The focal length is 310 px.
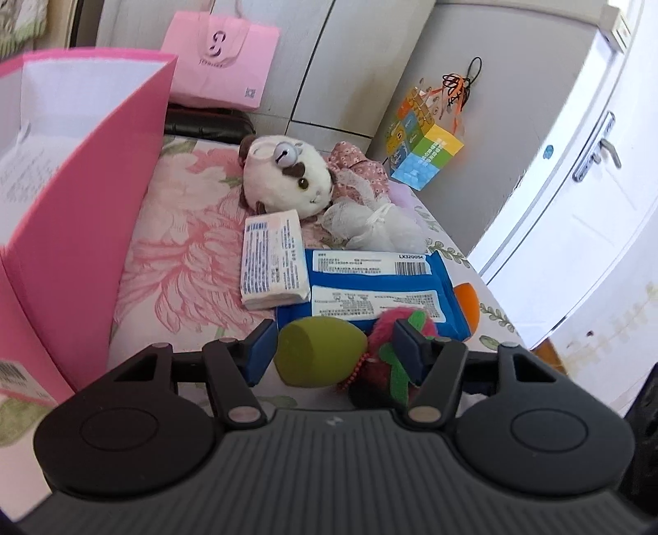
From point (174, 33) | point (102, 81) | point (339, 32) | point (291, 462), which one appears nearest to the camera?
point (291, 462)

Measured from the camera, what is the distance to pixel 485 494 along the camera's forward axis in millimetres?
35

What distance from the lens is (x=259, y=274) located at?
185 mm

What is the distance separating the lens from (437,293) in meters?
0.213

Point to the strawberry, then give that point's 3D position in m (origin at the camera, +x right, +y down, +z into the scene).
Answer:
(387, 366), at (0.028, 0.057, 0.147)

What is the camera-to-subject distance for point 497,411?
5.7 centimetres

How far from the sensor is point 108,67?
0.202 meters

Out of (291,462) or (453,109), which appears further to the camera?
(453,109)

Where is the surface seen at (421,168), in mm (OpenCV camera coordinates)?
(241, -228, 775)

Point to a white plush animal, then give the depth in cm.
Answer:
(284, 181), 23.3 cm

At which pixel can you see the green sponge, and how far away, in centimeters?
[321,352], 14.6 centimeters

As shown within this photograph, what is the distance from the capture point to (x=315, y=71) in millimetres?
883

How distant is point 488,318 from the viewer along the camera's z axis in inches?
11.07

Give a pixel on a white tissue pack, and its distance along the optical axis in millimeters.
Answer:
(274, 259), 193 millimeters

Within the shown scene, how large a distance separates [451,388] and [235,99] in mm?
833

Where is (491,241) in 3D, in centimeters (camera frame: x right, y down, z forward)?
(39.7, -3.0, 69.0)

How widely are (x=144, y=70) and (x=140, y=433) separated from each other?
1.033 ft

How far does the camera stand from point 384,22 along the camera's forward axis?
80.9cm

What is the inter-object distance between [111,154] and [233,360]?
0.359ft

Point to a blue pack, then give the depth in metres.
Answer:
[378, 288], 0.213 metres

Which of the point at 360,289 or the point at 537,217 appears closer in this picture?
the point at 360,289

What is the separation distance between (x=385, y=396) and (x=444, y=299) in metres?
0.094
